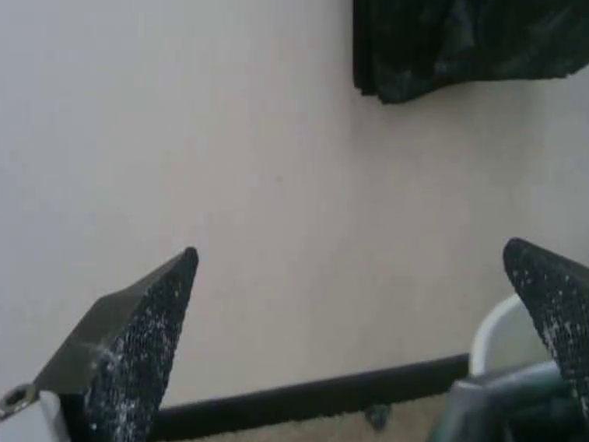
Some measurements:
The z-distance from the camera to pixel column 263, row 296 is 59.2 centimeters.
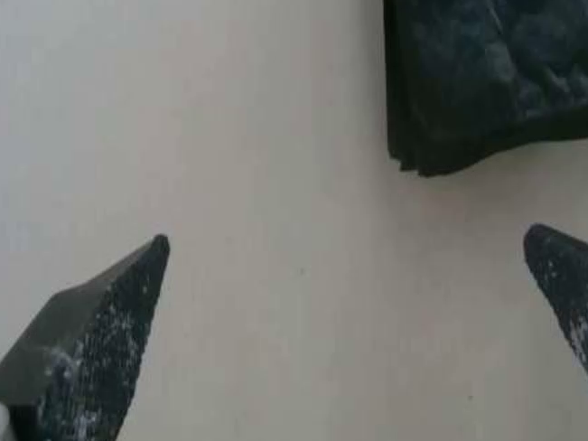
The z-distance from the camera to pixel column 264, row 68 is 46.8 centimeters.
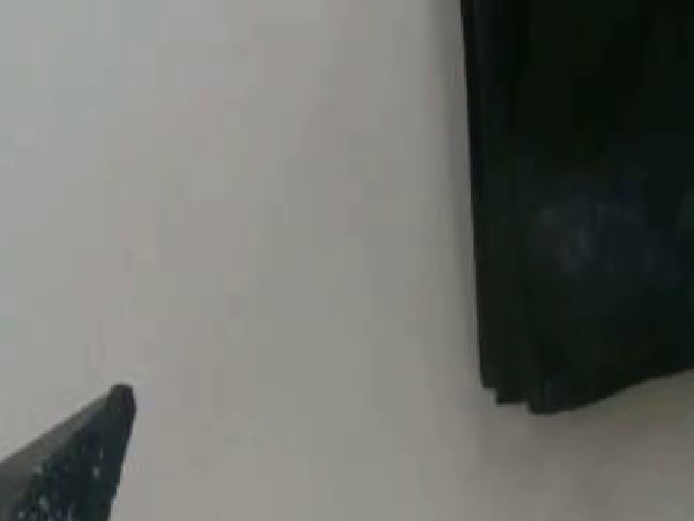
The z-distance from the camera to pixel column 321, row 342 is 49.9 centimeters.
